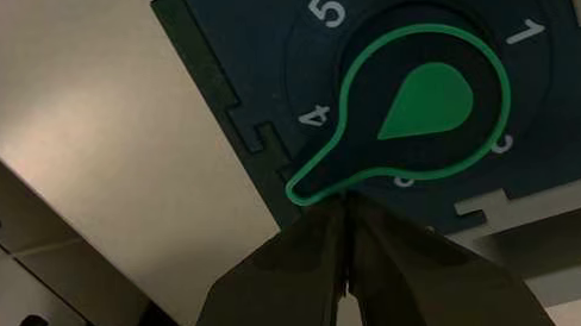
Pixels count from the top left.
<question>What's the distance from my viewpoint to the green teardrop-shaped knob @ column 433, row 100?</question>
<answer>Around 125mm</answer>
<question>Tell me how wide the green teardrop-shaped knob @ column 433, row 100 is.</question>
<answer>Around 19mm</answer>
